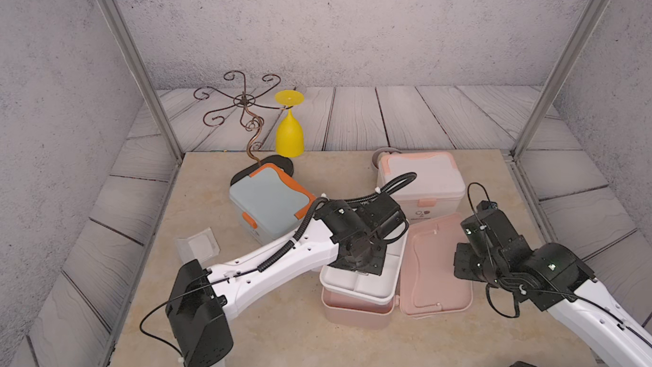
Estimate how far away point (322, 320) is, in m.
0.862
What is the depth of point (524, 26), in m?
0.943
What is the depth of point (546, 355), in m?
0.815
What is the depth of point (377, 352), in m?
0.827
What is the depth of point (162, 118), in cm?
113.1
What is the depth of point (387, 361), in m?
0.815
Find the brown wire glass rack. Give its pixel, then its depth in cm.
(245, 101), 92.4 cm
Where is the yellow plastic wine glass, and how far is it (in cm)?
(290, 140), 98.3 cm
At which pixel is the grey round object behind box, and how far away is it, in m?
(376, 152), 1.146 m
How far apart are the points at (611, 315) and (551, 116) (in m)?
0.823
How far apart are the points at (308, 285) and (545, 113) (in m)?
0.888
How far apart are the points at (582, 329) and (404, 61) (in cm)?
77.7
